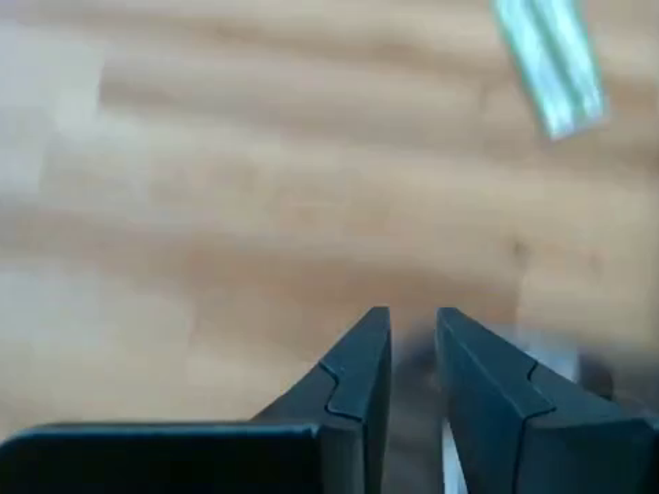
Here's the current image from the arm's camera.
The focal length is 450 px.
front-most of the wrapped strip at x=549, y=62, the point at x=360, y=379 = the point at x=360, y=379
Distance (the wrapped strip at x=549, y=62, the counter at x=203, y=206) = 209 mm
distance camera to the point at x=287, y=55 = 252 mm
